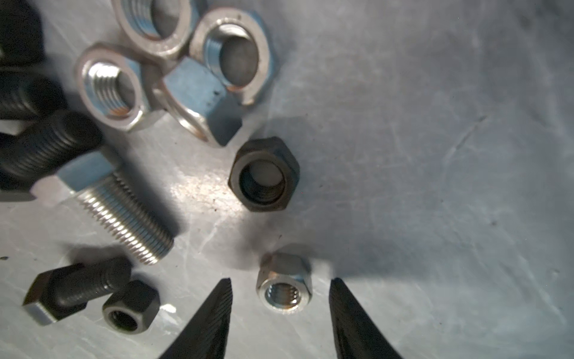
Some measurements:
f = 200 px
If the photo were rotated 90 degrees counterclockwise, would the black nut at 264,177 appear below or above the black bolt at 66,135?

above

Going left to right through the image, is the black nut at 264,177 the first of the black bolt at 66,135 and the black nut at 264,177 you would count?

no

